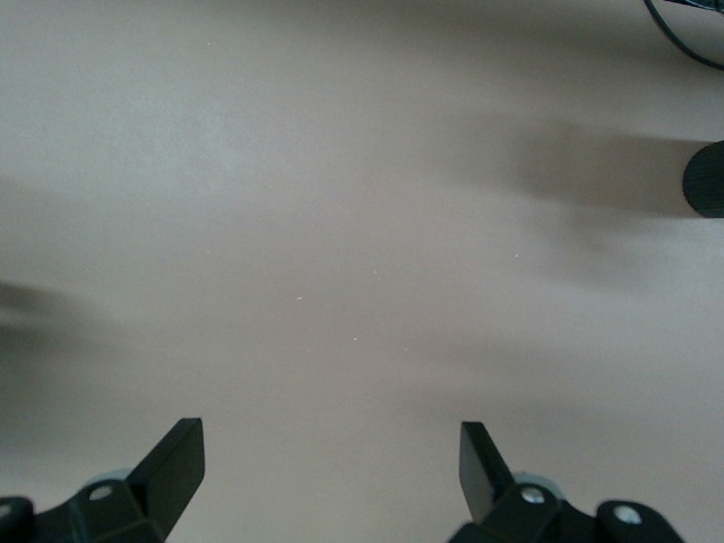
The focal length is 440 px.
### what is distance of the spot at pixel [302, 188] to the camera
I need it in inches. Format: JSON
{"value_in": 21.7}

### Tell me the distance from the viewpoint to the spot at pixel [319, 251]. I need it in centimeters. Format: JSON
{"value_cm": 56.1}

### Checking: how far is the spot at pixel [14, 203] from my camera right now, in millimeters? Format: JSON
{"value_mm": 553}

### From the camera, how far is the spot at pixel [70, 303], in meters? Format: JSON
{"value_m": 0.568}

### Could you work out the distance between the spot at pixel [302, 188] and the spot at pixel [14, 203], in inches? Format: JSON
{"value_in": 14.5}

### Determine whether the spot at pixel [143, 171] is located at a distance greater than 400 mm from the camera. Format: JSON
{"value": true}

